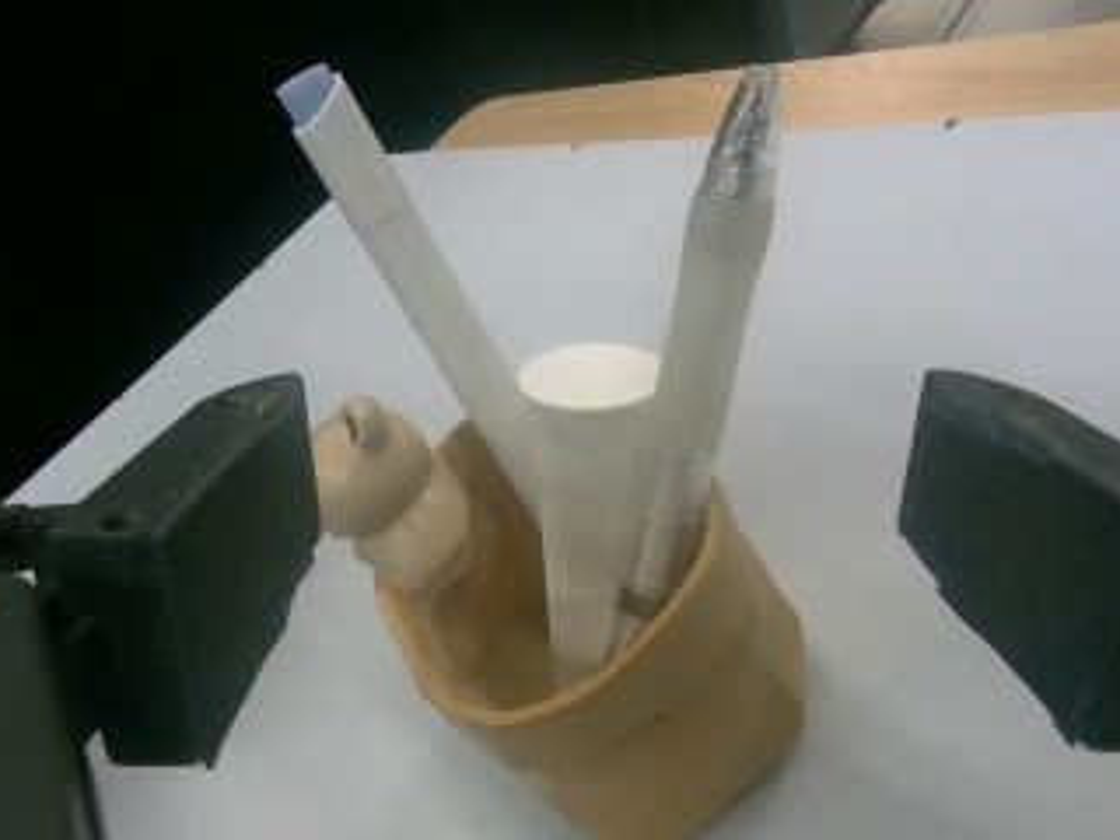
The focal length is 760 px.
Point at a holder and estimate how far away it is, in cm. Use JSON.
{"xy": [642, 747], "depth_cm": 13.0}
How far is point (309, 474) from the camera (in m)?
0.096
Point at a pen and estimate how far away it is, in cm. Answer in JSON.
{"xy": [729, 225], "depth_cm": 10.4}
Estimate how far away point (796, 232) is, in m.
0.292
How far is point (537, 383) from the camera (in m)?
0.135
